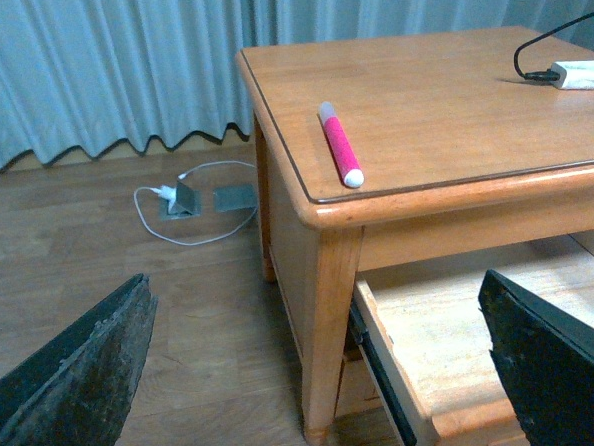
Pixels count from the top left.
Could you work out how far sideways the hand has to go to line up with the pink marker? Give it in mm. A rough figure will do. Approximately 50 millimeters to the right.
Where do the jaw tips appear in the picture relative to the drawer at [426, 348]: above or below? The jaw tips appear above the drawer at [426, 348] in the picture.
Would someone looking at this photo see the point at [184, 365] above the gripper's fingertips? No.
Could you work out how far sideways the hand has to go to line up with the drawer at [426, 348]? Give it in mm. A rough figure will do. Approximately 153 millimeters to the right.
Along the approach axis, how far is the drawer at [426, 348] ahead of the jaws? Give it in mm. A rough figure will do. 213 millimeters along the approach axis.
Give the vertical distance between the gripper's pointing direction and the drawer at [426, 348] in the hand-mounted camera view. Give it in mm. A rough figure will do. 265 millimeters down.
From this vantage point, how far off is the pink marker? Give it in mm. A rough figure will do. The camera is 311 millimeters from the pink marker.
